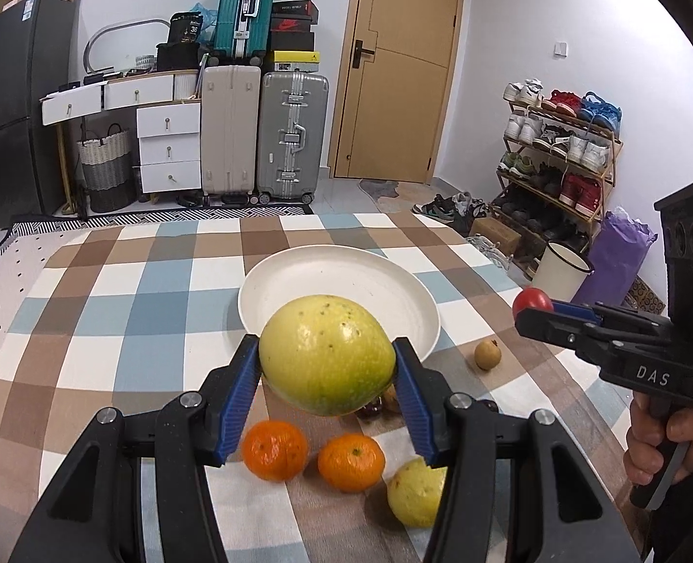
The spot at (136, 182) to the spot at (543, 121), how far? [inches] 103.8 inches
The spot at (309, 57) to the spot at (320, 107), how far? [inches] 14.2 inches
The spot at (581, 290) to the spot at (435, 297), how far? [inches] 50.6 inches
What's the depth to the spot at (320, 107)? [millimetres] 1487 millimetres
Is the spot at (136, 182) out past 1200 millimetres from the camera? yep
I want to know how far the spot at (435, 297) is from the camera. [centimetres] 41.2 centimetres
